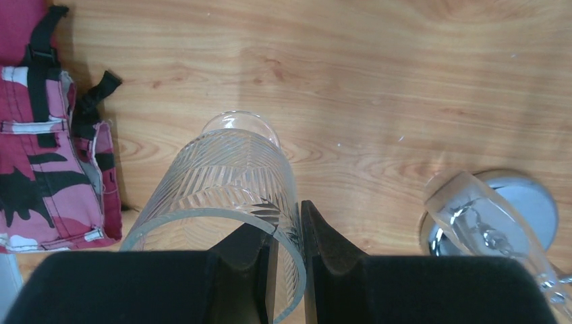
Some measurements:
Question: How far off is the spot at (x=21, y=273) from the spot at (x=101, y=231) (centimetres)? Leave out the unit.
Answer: 18.1

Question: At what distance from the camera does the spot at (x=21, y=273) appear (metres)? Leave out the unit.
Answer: 0.356

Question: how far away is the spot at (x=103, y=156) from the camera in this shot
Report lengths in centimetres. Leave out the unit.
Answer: 28.3

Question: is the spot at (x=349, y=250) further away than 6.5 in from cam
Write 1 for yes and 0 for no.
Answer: 0

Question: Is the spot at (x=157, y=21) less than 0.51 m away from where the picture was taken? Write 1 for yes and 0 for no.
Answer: 1

